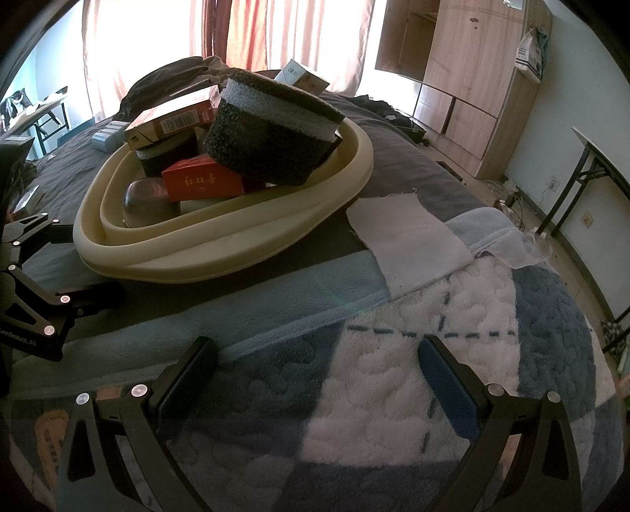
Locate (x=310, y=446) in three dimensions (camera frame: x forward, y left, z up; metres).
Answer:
(0.086, 0.002, -0.073)

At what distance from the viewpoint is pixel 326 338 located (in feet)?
0.38

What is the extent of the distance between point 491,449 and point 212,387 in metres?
0.11

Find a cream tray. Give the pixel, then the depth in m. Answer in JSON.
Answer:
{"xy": [221, 251], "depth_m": 0.115}

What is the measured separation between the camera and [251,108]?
9.3cm

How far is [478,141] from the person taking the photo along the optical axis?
1183 mm

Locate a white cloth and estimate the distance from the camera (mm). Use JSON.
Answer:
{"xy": [408, 236], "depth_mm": 156}

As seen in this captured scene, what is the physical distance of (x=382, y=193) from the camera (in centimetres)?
19.0

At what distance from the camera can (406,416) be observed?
0.302ft

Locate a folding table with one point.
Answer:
(601, 164)

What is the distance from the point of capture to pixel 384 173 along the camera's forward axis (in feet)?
0.69

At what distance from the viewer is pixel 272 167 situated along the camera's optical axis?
11.5 centimetres

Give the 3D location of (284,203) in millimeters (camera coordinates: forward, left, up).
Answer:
(129, 16, 37)

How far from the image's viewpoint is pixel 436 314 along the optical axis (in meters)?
0.12

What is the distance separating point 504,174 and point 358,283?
2058 mm

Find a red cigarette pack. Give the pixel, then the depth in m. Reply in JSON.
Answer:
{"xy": [200, 183], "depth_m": 0.130}

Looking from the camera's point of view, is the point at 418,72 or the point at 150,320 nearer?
the point at 150,320

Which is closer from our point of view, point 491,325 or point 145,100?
point 491,325

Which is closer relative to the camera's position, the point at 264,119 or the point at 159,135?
the point at 264,119

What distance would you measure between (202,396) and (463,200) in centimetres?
25.4

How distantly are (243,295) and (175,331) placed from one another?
0.04 metres

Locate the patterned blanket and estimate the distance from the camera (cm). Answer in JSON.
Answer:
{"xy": [393, 374], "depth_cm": 10.4}
